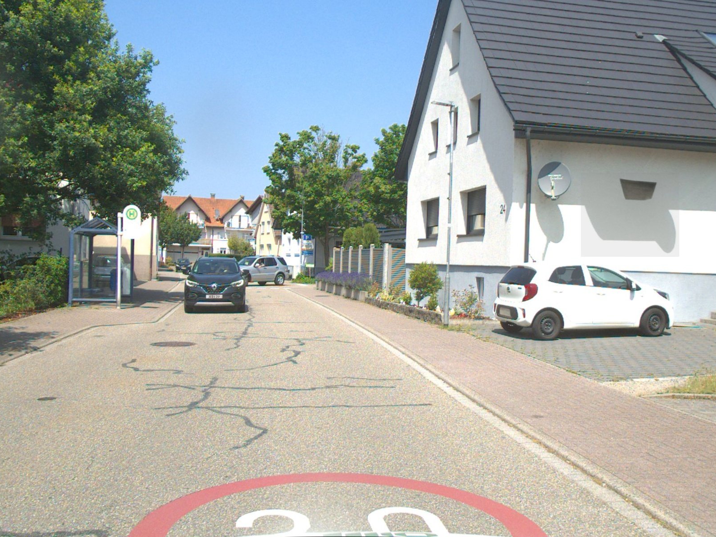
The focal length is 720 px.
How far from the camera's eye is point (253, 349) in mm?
12307

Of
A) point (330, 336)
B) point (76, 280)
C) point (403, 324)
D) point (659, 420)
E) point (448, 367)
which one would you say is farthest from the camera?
point (76, 280)

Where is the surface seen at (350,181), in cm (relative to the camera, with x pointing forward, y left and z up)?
(5125, 57, 586)

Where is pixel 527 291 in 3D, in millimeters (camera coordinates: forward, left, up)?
(14321, -3344, -427)

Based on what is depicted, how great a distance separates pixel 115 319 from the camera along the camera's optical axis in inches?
687

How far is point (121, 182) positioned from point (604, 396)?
62.6 feet

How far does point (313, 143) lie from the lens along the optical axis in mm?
49946

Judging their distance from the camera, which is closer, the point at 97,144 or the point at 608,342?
the point at 608,342

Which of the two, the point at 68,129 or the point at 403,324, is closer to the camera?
the point at 403,324

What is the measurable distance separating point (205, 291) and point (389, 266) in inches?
306

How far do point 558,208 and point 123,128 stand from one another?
1438 cm

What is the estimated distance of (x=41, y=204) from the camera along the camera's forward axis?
21.7 m

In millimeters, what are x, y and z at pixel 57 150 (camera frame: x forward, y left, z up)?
(21689, 9094, 3419)

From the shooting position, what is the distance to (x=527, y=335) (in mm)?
14604

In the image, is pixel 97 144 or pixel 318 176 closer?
pixel 97 144

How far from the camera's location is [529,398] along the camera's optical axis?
820 cm

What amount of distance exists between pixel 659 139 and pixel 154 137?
56.5 feet

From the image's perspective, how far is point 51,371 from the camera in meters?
9.84

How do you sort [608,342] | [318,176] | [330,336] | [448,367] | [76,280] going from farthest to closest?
[318,176] > [76,280] > [330,336] > [608,342] > [448,367]

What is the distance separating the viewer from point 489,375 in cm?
979

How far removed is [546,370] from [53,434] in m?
6.61

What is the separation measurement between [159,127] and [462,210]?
12275 mm

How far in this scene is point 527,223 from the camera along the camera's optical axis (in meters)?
17.2
